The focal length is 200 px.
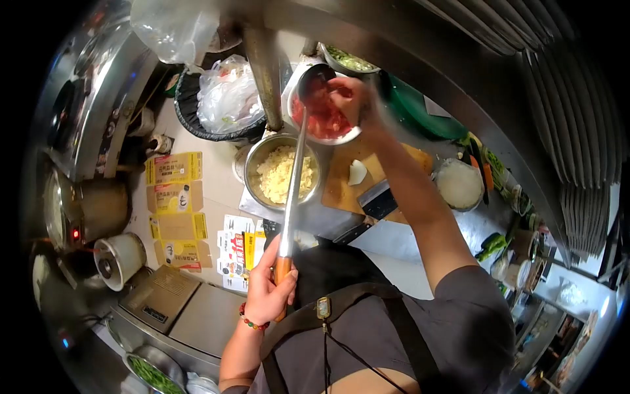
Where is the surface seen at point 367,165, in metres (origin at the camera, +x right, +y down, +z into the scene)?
(0.110, -0.120, 0.553)

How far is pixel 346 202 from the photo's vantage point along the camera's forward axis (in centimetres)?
55.4

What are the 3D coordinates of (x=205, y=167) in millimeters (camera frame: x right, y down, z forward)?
(-866, -285, 1218)

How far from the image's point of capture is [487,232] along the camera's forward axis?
0.72 metres

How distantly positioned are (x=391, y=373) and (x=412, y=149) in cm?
58.8

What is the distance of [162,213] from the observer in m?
1.16

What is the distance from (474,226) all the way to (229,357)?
93.8 cm

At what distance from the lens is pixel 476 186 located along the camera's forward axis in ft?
1.65

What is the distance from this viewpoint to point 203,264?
52.15 inches

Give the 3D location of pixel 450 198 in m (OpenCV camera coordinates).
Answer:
(0.372, -0.027, 0.538)

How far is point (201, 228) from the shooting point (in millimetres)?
1276

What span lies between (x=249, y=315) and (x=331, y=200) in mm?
365

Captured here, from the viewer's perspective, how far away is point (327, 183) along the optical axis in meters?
0.55

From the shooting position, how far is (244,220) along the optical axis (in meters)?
1.34

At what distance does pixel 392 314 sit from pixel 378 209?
38.2 centimetres

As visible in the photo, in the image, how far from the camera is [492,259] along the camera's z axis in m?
0.77

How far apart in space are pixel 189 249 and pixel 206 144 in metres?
0.81
